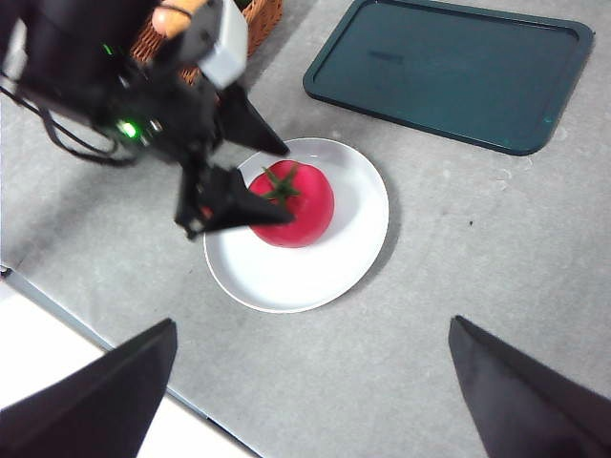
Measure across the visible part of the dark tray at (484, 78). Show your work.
True size ~ 26.7 cm
Edges: (334, 31), (569, 95)
Size in pixels = sqrt((569 - 334)**2 + (95 - 31)**2) = 244 px
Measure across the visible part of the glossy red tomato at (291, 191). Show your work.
True size ~ 7.7 cm
Edges: (291, 160), (291, 246)
Size in pixels = 246 - 160 = 86 px
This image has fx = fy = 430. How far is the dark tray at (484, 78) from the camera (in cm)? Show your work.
Distance = focal length * true size / size in pixels = 430 * 26.7 / 244 = 47.1 cm
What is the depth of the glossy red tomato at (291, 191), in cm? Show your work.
Distance = focal length * true size / size in pixels = 430 * 7.7 / 86 = 38.5 cm
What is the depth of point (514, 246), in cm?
36.3
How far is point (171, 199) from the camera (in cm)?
48.9
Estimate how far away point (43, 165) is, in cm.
57.4
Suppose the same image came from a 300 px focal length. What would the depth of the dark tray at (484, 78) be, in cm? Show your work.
Distance = focal length * true size / size in pixels = 300 * 26.7 / 244 = 32.8 cm
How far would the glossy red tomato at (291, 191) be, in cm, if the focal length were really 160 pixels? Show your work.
Distance = focal length * true size / size in pixels = 160 * 7.7 / 86 = 14.3 cm
